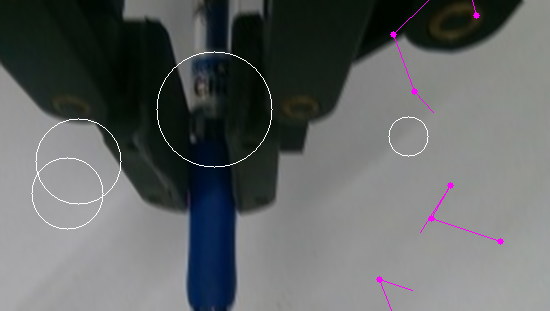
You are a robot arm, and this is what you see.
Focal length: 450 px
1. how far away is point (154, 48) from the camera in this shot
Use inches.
3.1 inches, roughly.
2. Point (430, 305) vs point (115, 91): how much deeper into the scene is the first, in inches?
Point (430, 305) is farther by 3.0 inches.
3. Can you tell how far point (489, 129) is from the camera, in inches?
Point (489, 129) sits about 5.6 inches away.
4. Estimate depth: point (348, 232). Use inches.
Somewhere near 5.7 inches.
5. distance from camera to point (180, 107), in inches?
Roughly 3.5 inches.
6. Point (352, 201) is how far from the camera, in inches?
It's 5.6 inches away.
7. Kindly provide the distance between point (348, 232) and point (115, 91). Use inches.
Estimated: 3.7 inches.
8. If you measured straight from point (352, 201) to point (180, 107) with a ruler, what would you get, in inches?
About 2.9 inches.
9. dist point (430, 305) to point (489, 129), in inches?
Best guess: 2.4 inches.
